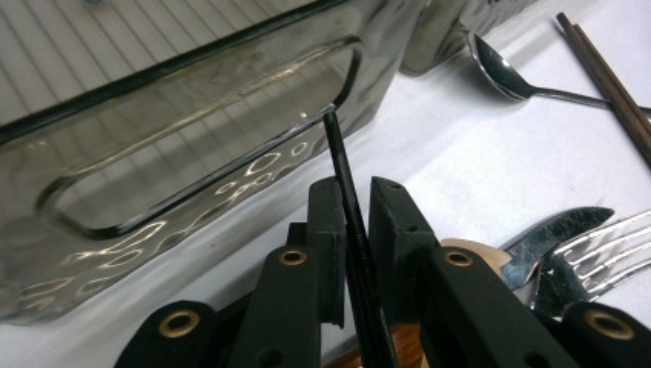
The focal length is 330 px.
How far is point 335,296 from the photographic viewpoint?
7.5 centimetres

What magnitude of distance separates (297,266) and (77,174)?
4.5 centimetres

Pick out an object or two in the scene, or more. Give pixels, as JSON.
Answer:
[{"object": "thin black stick", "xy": [343, 174]}]

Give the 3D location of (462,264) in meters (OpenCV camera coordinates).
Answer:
(0.029, 0.017, 0.069)

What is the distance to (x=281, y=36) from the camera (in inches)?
2.69

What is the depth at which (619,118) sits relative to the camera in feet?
0.606

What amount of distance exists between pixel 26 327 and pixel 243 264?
0.067 metres

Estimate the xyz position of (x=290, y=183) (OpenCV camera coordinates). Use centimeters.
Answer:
(-1.4, 0.0, 13.6)

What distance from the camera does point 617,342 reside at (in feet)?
0.168

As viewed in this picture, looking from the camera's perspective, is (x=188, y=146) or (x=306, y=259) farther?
(x=188, y=146)

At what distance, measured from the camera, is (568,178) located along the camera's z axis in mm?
161

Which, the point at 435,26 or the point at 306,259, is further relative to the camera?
the point at 435,26

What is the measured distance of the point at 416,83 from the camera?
17.1cm

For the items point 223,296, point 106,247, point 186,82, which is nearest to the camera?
point 186,82

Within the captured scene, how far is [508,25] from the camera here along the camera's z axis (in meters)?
0.205

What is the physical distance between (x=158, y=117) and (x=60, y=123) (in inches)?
0.62

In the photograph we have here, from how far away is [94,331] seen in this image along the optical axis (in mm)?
104

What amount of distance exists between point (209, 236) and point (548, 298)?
0.131m
